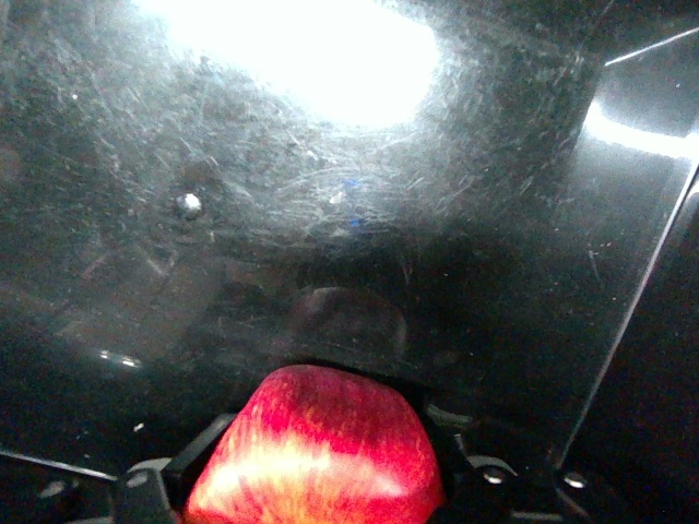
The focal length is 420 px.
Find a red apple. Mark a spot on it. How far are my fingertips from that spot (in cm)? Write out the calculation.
Where the fingertips would meet: at (326, 426), depth ≈ 16.4 cm
Red apple: at (326, 444), depth ≈ 9.6 cm
Forward = object depth − fingertip depth = 9.6 − 16.4 = -6.8 cm
Right of the fingertips ≈ 0.4 cm
Down from the fingertips ≈ -2.2 cm
Straight-line distance = √(forward² + right² + down²) = √((-6.8)² + 0.4² + (-2.2)²) = 7.2 cm
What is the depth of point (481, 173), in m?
0.130
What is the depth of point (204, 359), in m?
0.149
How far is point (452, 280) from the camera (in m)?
0.139
